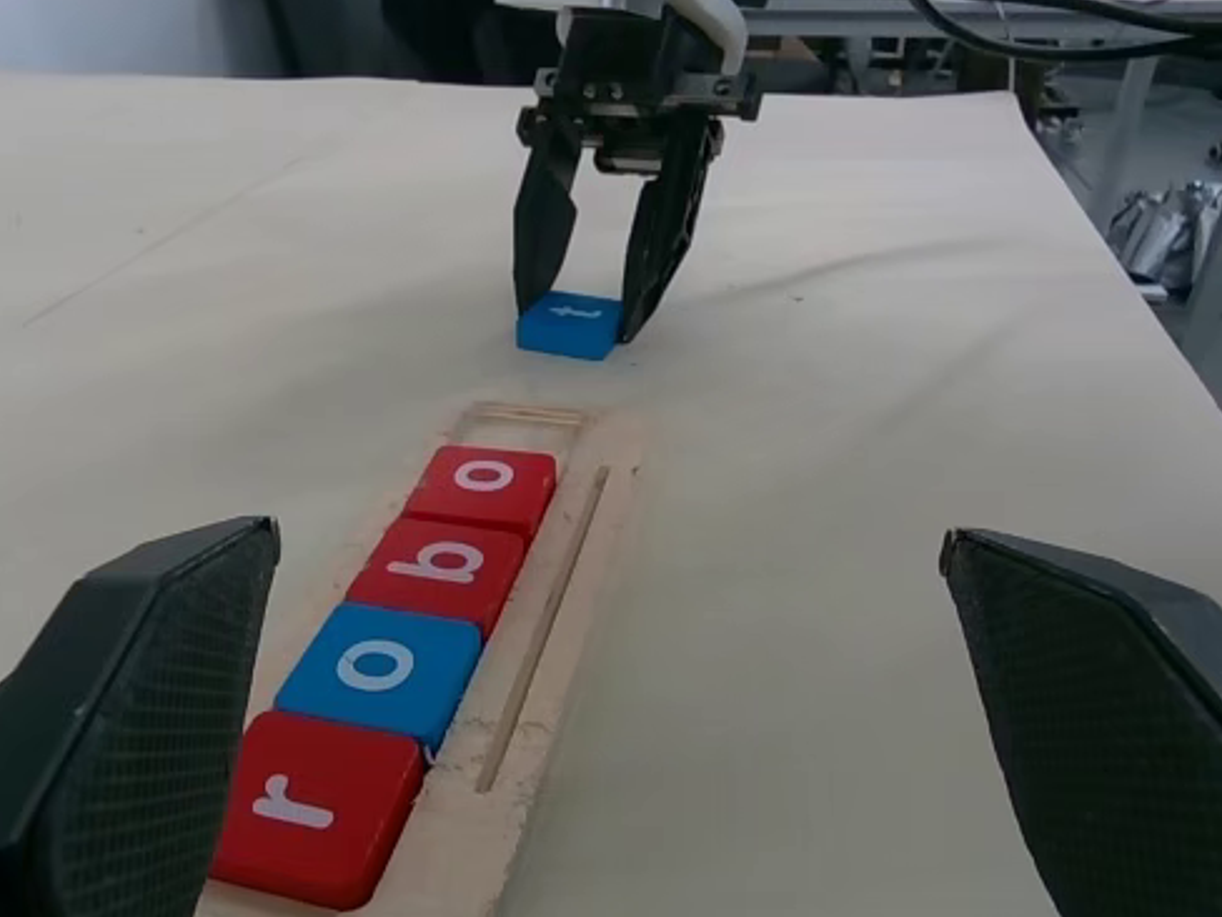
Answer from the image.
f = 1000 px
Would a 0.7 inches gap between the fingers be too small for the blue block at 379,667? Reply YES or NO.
YES
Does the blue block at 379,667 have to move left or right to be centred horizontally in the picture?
right
